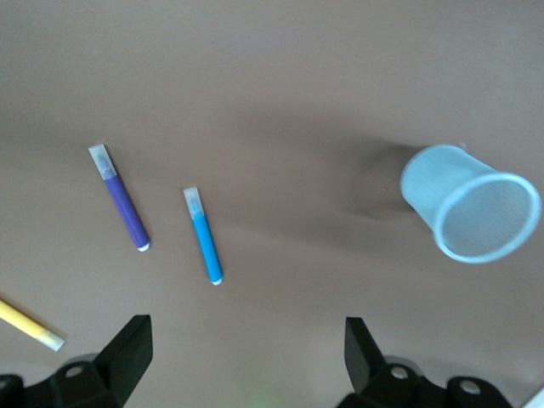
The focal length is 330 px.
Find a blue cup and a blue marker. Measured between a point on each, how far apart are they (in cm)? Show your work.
Blue cup: at (477, 220), depth ~ 34.6 cm
Blue marker: at (112, 180), depth ~ 35.8 cm
Offset in the image plane ~ 39.4 cm
Depth offset = 35.8 - 34.6 = 1.2 cm
Distance = sqrt(offset in the image plane**2 + depth offset**2) = sqrt(39.4**2 + 1.2**2) = 39.4 cm
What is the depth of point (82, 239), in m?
0.40
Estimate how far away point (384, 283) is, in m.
0.44
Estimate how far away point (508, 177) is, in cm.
27.5
